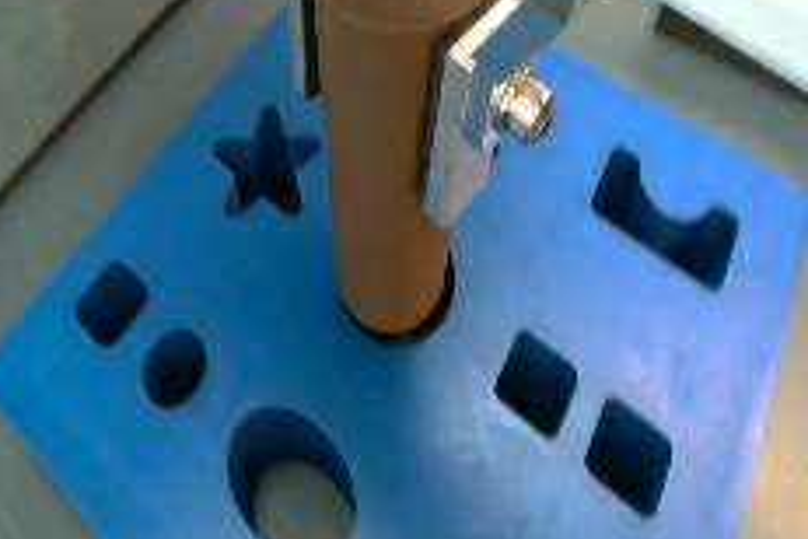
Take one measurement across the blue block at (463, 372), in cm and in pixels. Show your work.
Physical span ≈ 26.0 cm
Edge pixels: (18, 321), (765, 407)
Span in pixels = √((765 − 18)² + (407 − 321)²) = 752 px
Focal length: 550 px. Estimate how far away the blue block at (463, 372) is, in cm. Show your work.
Depth = focal length × physical span / span in pixels = 550 × 26.0 / 752 = 19.0 cm
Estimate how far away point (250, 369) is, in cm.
18.9
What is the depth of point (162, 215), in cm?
21.6
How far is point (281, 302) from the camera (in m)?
0.20
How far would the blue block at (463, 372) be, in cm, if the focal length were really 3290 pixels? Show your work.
Depth = focal length × physical span / span in pixels = 3290 × 26.0 / 752 = 113.8 cm
